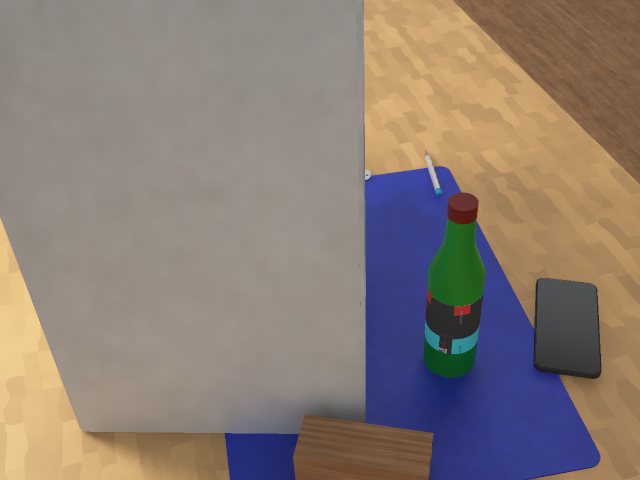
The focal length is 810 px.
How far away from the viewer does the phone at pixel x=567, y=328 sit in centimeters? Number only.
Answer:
97.2
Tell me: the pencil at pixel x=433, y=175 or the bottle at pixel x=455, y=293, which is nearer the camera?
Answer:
bottle
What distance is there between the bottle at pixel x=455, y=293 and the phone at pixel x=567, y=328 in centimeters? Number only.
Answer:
20.5
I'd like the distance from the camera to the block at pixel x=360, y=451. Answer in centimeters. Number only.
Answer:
80.2
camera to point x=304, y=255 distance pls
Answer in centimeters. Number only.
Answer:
71.4
